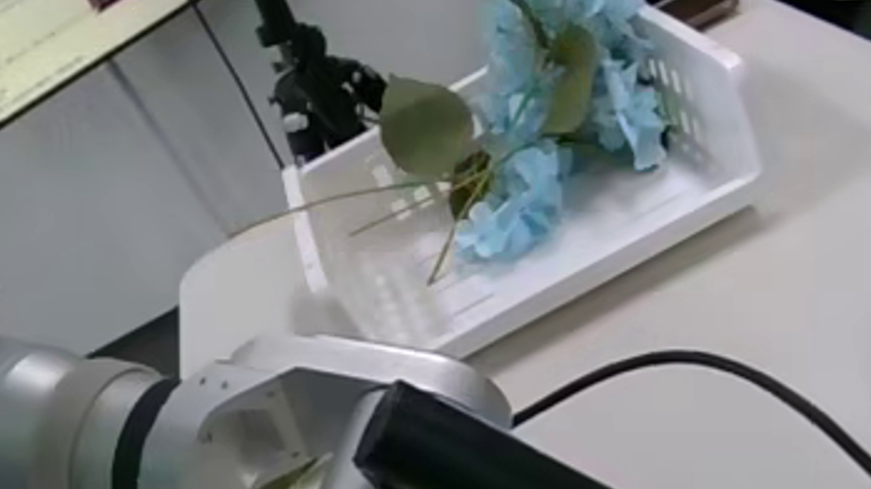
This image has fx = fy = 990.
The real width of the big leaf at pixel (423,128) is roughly 90 millimeters.
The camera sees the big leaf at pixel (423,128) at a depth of 929 millimeters.
